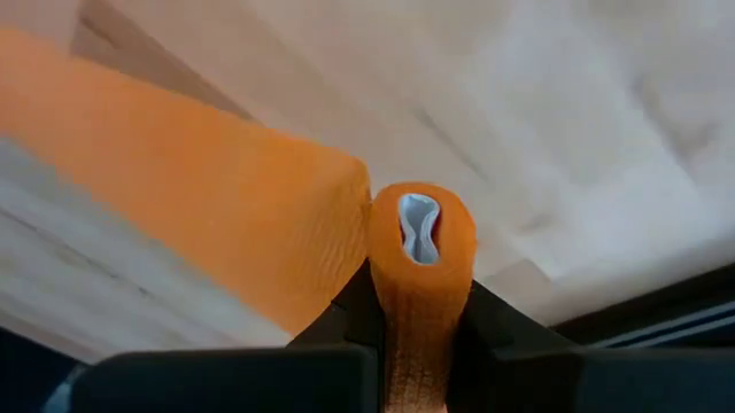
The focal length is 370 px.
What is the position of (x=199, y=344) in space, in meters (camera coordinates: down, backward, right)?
(0.134, -0.361, -0.170)

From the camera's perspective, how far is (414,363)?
75 mm

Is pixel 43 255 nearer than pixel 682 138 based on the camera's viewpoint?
No

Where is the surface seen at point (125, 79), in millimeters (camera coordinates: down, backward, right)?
(-63, -180, -121)

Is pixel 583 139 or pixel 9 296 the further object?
pixel 9 296

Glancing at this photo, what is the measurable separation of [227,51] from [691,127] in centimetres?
20.6

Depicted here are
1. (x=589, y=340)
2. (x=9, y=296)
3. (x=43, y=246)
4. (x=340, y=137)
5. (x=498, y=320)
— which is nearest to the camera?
(x=498, y=320)

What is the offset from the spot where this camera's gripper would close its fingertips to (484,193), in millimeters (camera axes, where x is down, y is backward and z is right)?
(-26, -87, 49)

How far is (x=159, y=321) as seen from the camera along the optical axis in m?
0.343

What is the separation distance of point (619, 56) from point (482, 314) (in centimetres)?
13.3

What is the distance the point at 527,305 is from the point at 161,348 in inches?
14.14

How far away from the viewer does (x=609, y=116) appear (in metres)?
0.159

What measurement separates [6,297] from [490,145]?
0.468 meters

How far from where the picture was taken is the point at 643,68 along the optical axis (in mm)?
145

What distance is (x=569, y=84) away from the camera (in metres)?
0.154

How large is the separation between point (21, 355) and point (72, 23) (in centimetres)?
47.6

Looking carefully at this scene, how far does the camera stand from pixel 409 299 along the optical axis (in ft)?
0.231

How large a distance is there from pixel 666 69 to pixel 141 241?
1.044 ft

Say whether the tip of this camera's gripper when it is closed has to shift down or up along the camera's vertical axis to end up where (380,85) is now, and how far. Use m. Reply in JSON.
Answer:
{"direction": "up", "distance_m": 0.074}

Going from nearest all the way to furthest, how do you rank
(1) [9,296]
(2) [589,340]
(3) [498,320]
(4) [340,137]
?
(3) [498,320], (4) [340,137], (2) [589,340], (1) [9,296]

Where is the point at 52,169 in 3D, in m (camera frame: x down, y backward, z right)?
(-0.025, -0.234, -0.204)

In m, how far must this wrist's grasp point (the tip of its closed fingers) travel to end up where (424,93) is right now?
0.091

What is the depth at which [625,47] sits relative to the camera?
0.464 feet

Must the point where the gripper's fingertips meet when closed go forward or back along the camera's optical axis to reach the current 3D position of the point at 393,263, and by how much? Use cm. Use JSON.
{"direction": "back", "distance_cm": 3.6}

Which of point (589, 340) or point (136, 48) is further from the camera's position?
point (589, 340)

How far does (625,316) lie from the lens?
23.3 centimetres

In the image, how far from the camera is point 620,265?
21.3 cm
